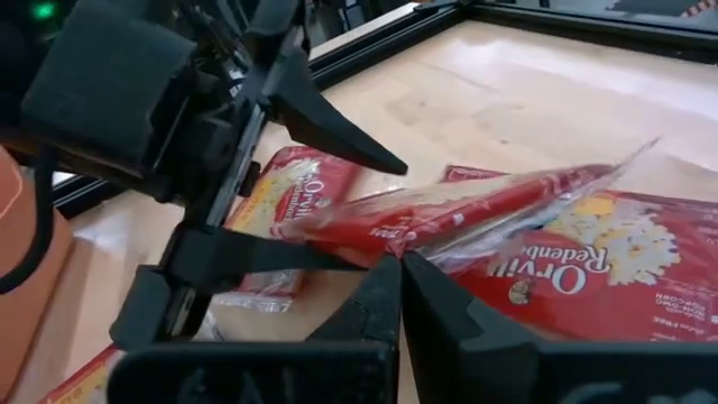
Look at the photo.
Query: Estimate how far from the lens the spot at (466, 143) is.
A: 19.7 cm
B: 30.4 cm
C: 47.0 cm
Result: B
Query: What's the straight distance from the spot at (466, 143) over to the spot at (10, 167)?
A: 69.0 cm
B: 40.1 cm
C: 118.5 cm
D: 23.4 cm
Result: B
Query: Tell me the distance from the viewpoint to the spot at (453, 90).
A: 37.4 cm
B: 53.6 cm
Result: A
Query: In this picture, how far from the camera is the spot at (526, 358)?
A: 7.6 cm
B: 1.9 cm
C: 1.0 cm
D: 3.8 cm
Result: D
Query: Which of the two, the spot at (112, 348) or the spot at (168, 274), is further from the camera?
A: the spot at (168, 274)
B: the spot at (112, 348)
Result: B
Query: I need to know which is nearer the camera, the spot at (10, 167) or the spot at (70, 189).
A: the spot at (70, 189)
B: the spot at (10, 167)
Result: B
